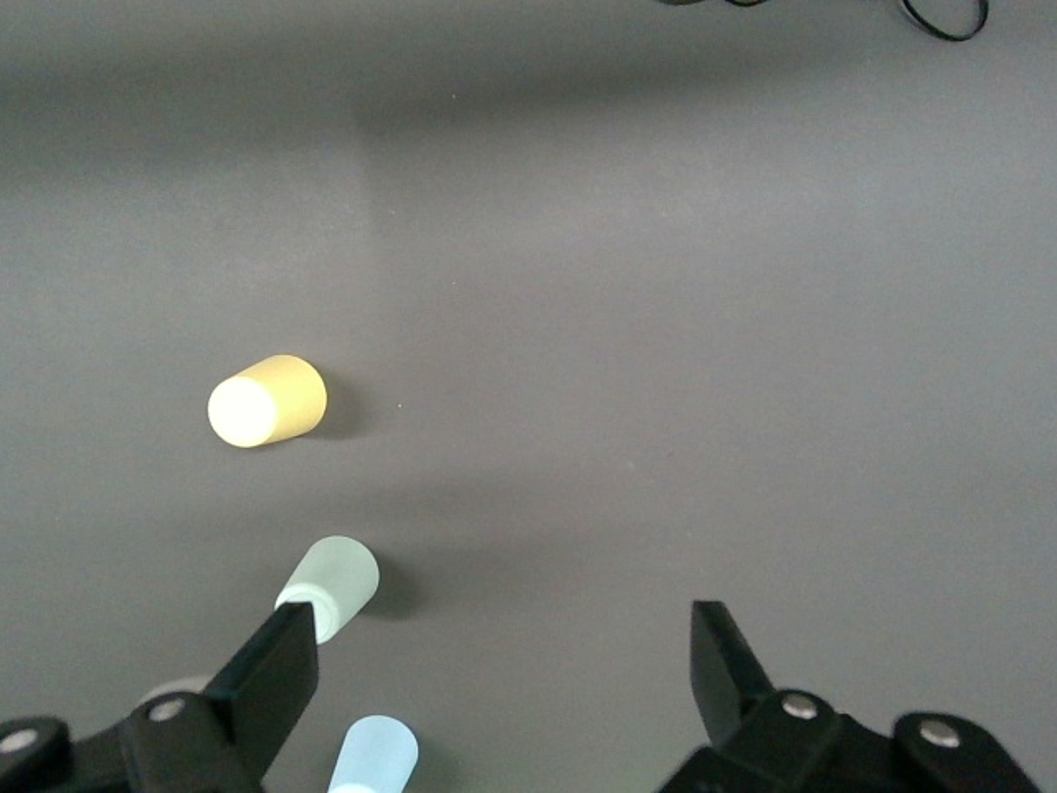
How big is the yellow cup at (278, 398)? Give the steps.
True size: about 10.4 cm
Edge pixels: (211, 425), (323, 381)
Apparent size = sqrt((323 - 211)^2 + (425 - 381)^2) = 120 px
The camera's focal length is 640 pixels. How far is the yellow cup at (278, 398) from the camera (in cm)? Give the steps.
Distance = focal length * true size / apparent size = 640 * 10.4 / 120 = 55.5 cm
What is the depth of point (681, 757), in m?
0.64
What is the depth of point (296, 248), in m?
0.56
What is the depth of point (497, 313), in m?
0.57
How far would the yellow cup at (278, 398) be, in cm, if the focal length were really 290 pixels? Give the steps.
Distance = focal length * true size / apparent size = 290 * 10.4 / 120 = 25.1 cm
